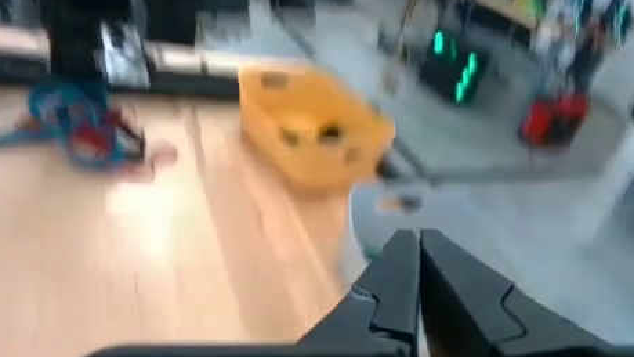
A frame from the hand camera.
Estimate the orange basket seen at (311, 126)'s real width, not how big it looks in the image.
Something like 23.1 centimeters.
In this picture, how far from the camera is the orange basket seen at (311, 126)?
I'd estimate 68.7 centimeters.
